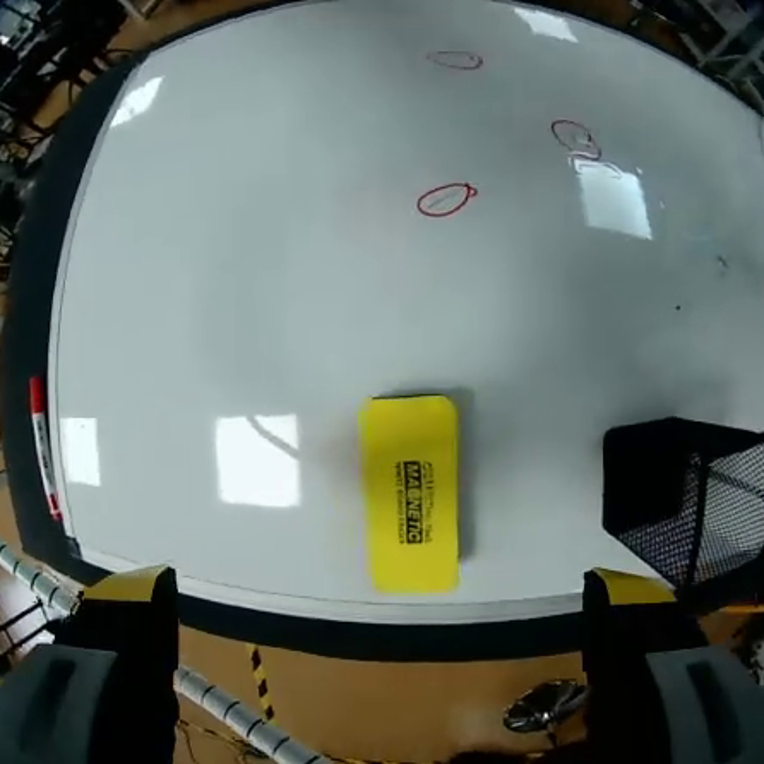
Width across the yellow eraser located at (408, 432), please.
Answer: 4.8 cm.
